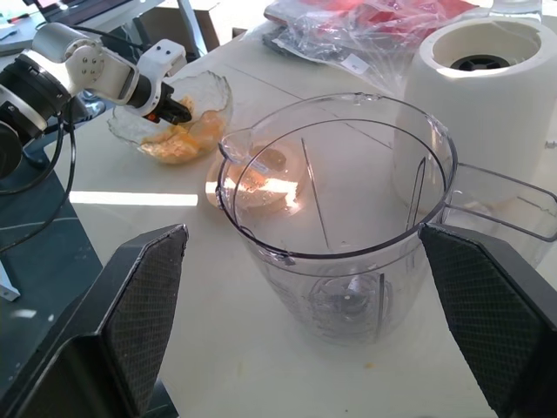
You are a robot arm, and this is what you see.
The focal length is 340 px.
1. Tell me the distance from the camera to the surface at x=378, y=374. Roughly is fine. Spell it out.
twenty-seven centimetres
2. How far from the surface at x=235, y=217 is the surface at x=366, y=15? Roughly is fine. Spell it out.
fifty-five centimetres
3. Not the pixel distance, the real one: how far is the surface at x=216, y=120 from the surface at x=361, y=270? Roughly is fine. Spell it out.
thirty-nine centimetres
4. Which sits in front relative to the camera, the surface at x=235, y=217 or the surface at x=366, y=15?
the surface at x=235, y=217
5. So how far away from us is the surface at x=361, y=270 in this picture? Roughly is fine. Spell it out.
fifteen centimetres
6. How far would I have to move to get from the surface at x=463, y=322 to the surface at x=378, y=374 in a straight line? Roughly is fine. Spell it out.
twenty-three centimetres
